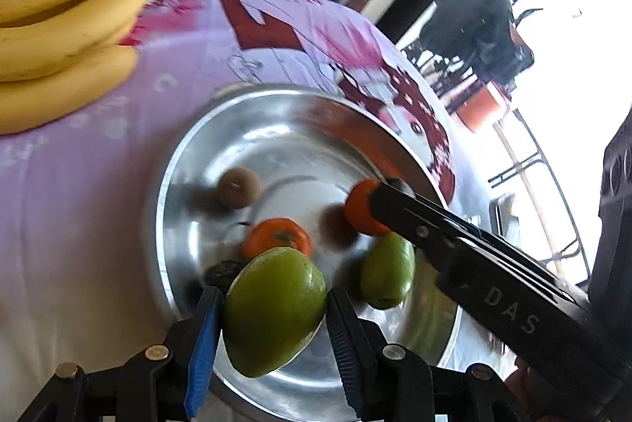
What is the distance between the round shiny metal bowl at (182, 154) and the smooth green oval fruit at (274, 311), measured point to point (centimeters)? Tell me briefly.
That's roughly 10.0 cm.
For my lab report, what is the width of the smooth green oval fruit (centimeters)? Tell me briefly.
Somewhere near 5.0 cm.
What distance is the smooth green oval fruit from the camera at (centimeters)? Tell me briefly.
Roughly 10.5 cm.
